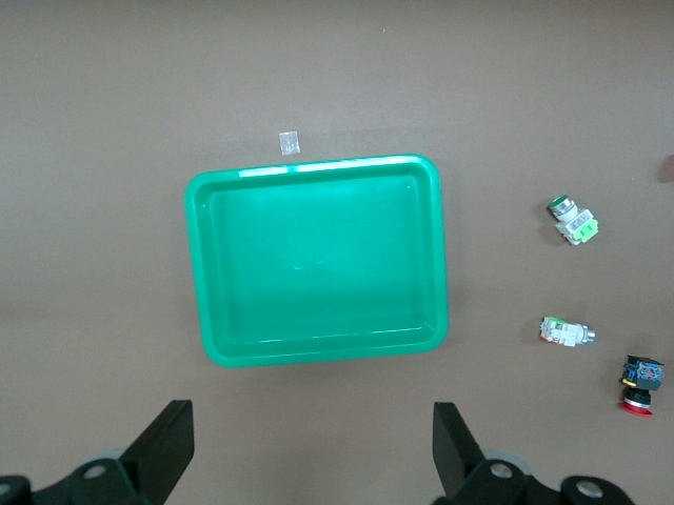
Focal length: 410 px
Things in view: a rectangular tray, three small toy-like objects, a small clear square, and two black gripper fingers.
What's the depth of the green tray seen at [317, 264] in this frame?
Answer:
57.2 centimetres
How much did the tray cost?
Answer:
The photo can't tell.
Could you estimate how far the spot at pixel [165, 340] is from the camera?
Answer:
59.4 centimetres
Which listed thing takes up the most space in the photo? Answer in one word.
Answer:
Tray
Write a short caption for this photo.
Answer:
Tray and small toys on a plain surface
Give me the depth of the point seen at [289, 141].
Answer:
54.9 centimetres
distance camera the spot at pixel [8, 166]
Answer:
55.6 centimetres
